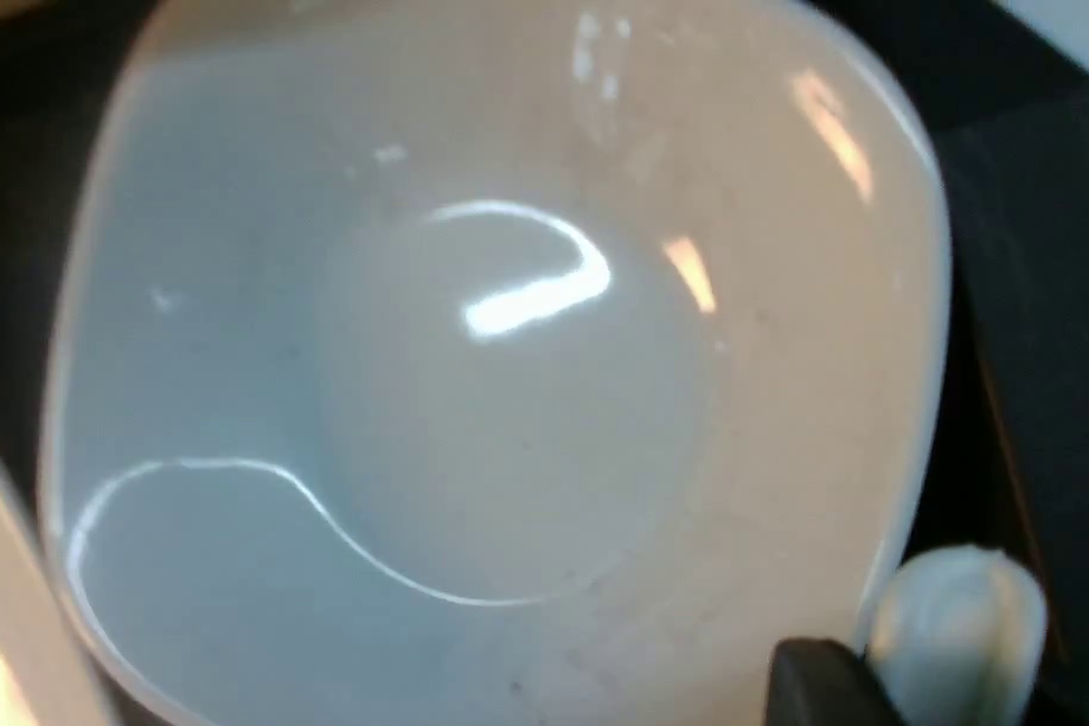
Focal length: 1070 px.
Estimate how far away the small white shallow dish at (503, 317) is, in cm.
15.7
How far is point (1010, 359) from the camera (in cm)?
14.6
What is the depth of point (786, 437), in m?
0.157
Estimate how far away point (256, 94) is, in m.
0.159
